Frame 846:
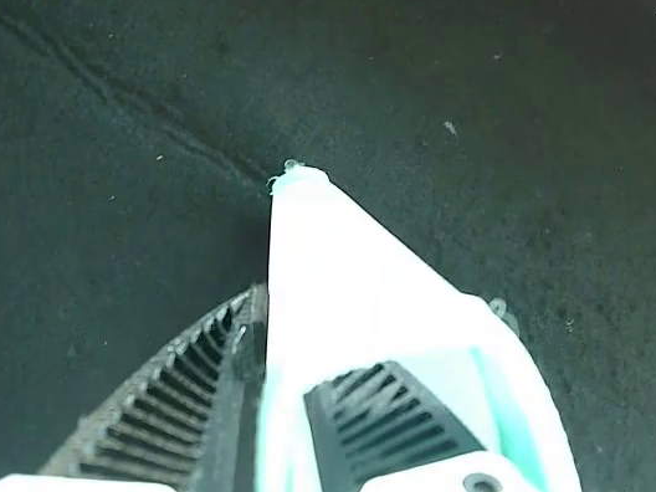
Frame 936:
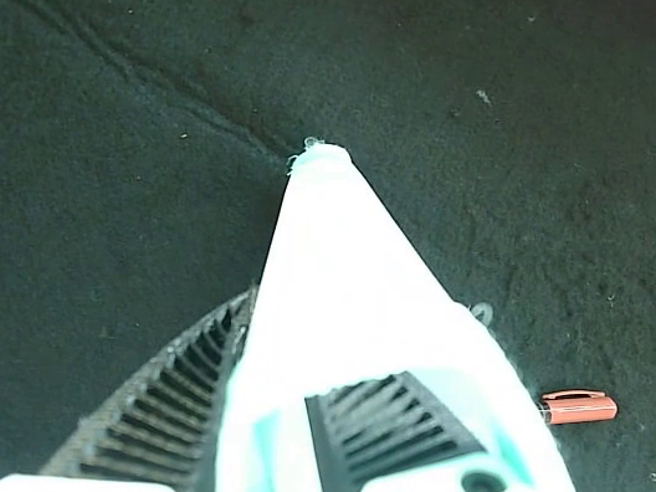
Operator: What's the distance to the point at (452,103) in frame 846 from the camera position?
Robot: 10.3 in
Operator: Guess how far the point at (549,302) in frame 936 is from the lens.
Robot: 9.6 in
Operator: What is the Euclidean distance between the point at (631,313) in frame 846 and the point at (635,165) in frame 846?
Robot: 2.6 in
